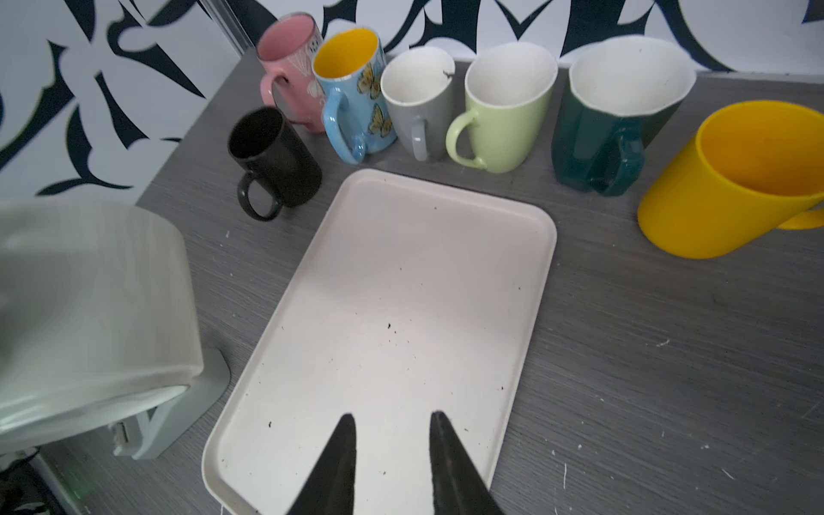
left/right shift for the black mug at (x=279, y=142) = Left by 6 inches
range to the yellow mug at (x=696, y=224) from gripper tips = 11 inches
TCP approach offset of the black mug at (x=279, y=142) = 12 inches
